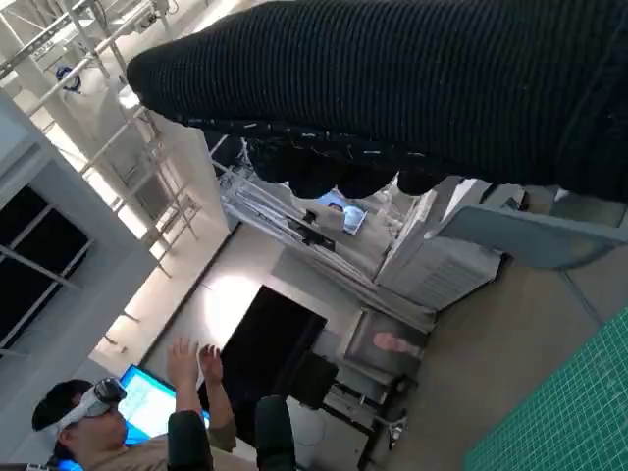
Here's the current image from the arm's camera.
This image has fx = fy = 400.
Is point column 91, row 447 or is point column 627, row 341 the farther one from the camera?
point column 91, row 447
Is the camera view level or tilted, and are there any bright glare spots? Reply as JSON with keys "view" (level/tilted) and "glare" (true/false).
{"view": "tilted", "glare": true}
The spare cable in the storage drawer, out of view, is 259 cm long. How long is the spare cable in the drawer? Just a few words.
259 cm long
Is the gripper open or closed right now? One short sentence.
The gripper is open.
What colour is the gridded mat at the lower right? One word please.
Green
